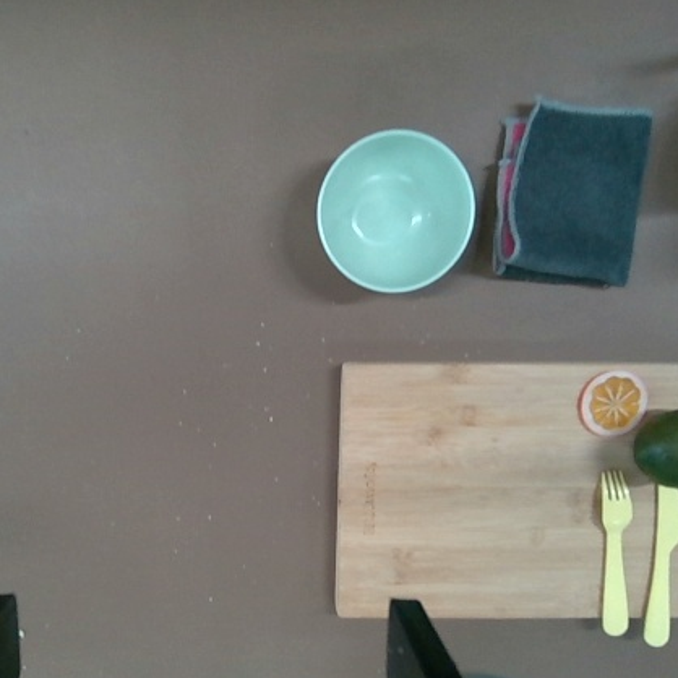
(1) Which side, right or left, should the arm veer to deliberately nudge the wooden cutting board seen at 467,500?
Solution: Right
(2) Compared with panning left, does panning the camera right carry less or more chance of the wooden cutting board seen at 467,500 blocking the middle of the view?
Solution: More
